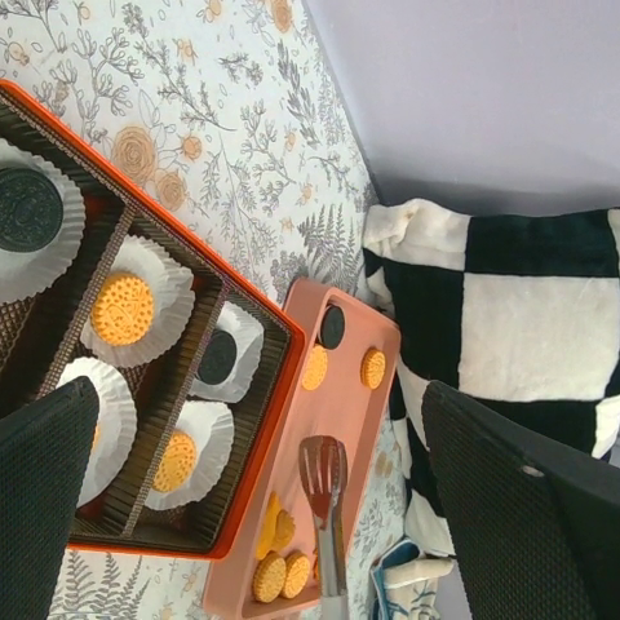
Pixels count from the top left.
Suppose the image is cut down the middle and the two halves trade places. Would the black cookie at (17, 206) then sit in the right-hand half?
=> yes
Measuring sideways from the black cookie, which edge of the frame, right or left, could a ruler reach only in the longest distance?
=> right
